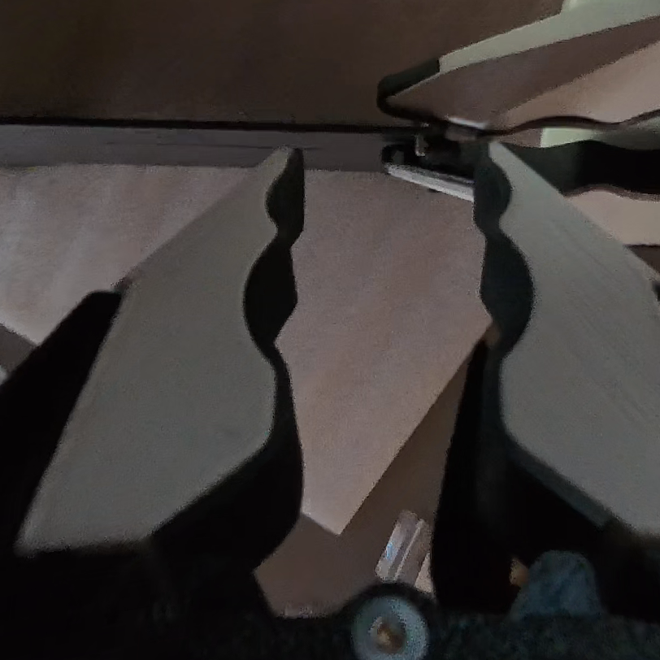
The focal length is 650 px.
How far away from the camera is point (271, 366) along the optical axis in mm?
85

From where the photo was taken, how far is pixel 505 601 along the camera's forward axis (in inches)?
13.20

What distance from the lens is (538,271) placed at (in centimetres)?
9.3

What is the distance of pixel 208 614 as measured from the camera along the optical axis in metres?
0.062

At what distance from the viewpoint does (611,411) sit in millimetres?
74

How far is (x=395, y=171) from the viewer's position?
0.500 feet

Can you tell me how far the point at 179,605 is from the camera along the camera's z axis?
73 millimetres

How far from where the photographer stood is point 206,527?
72 millimetres

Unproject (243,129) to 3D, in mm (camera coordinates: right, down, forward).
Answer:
(-19, -46, 144)

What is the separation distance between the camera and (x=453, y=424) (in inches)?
12.15
